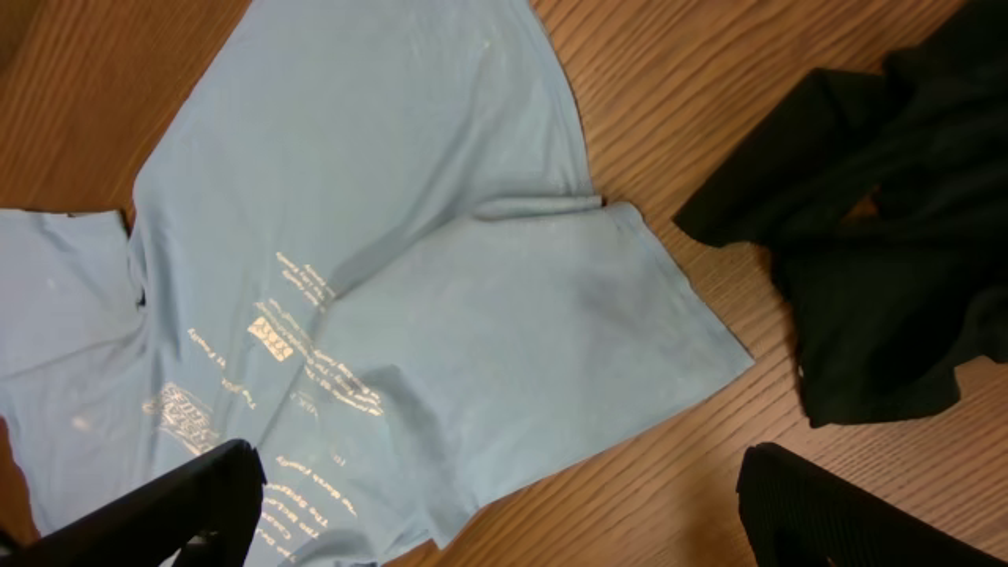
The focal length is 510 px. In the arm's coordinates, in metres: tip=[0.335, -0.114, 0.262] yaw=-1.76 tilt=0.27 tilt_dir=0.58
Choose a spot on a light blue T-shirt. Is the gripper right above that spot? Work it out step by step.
Light blue T-shirt: pixel (380, 304)
Going straight down, the gripper lands at: (575, 242)
Error right in the image ≈ -0.148 m
Error up in the image ≈ -0.055 m
Image right, in the arm's axes = (cos(yaw), sin(yaw)) = (cos(-1.76), sin(-1.76)) = (-0.188, -0.982)
Image up, in the arm's axes = (-sin(yaw), cos(yaw)) = (0.982, -0.188)
Move = error right × image right + error up × image up = -0.148 × (-0.188, -0.982) + (-0.055) × (0.982, -0.188) = (-0.026, 0.156) m
Target = tip + move = (0.335, -0.114) + (-0.026, 0.156) = (0.309, 0.042) m
Length of the move = √((-0.026)² + 0.156²) = 0.158 m
Lined up (within 0.02 m)? 0.158 ≥ 0.02, so no
